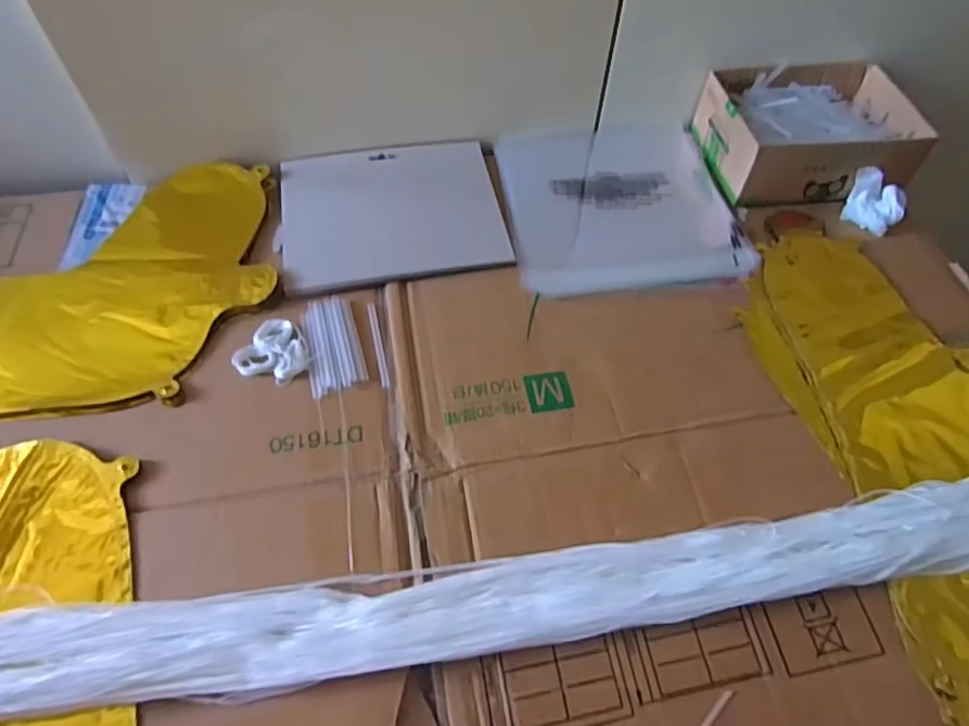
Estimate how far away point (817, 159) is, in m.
0.59
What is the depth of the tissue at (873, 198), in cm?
58.9
